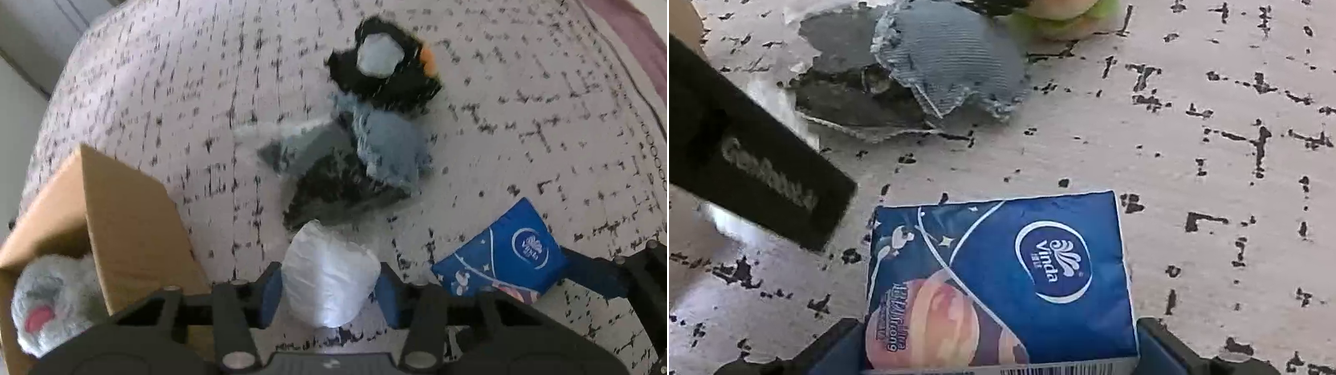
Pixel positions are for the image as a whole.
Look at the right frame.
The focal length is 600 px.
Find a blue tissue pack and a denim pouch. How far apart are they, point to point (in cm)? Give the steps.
Blue tissue pack: at (1002, 284), depth: about 13.9 cm
Denim pouch: at (957, 58), depth: about 20.6 cm
Gap across the image: about 6.9 cm
Depth gap = 20.6 - 13.9 = 6.7 cm
Total distance = sqrt(gap across the image^2 + depth gap^2) = sqrt(6.9^2 + 6.7^2) = 9.6 cm
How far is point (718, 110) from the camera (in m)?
0.09
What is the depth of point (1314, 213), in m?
0.18
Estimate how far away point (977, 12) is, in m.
0.22
